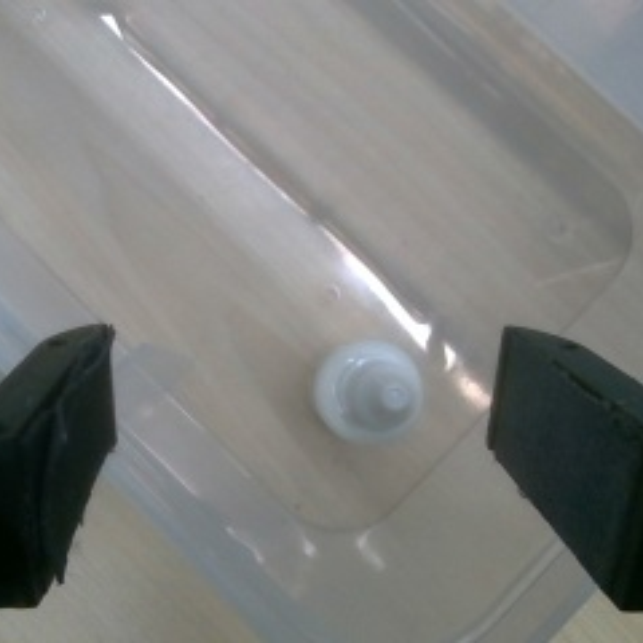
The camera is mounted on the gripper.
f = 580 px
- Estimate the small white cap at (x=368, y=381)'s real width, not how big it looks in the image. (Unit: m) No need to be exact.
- I'd estimate 0.04 meters.
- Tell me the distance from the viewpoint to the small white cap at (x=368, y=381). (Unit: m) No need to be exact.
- The camera is 0.22 meters from the small white cap at (x=368, y=381).
